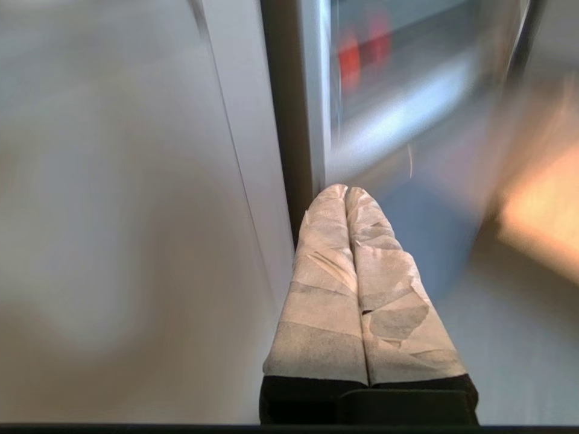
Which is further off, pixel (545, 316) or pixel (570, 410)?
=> Pixel (545, 316) lies farther out.
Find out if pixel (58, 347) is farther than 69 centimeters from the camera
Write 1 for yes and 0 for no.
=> 0
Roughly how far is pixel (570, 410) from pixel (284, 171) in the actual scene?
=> Around 111.4 centimeters, point to point.
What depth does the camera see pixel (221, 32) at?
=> Estimated at 38.2 centimeters.
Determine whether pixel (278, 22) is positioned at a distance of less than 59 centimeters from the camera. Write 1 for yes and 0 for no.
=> 1
